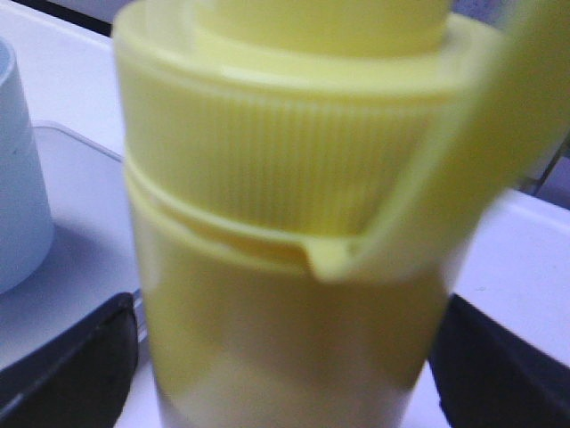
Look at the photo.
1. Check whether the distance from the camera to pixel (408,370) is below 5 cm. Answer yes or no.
No
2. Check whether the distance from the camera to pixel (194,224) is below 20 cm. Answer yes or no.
Yes
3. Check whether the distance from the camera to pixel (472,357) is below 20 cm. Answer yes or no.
Yes
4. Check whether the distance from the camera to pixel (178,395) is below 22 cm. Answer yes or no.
Yes
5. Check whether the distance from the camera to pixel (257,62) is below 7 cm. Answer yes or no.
No
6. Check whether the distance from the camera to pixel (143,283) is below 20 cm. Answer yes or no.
Yes
